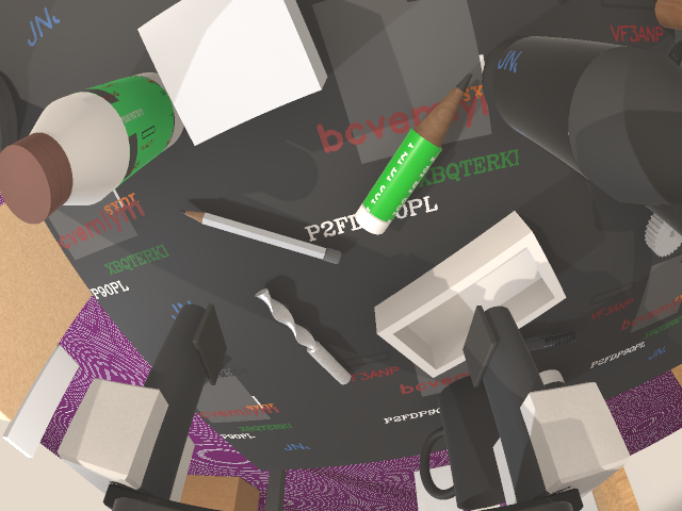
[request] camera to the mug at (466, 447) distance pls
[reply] It's roughly 24.4 centimeters from the lens.
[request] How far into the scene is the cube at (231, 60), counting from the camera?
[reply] 10.9 centimeters or so.
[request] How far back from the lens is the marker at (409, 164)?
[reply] Around 16.9 centimeters.
